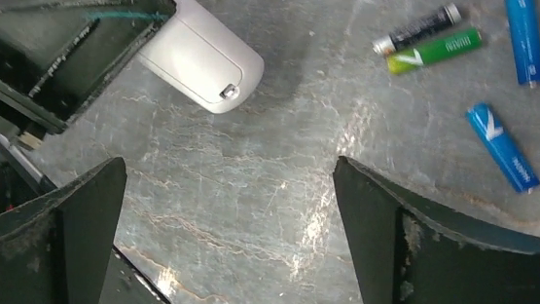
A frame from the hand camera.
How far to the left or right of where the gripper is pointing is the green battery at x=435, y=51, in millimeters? 103 millimeters to the right, approximately.
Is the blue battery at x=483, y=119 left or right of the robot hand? It's right for the blue battery at x=483, y=119.
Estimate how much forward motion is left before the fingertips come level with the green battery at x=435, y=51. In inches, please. That'd be 2.5 inches.
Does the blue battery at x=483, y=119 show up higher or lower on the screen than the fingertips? In the shot, the blue battery at x=483, y=119 appears higher than the fingertips.
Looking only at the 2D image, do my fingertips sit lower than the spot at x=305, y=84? Yes.
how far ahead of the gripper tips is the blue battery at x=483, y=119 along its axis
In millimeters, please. The blue battery at x=483, y=119 is 28 millimeters ahead.
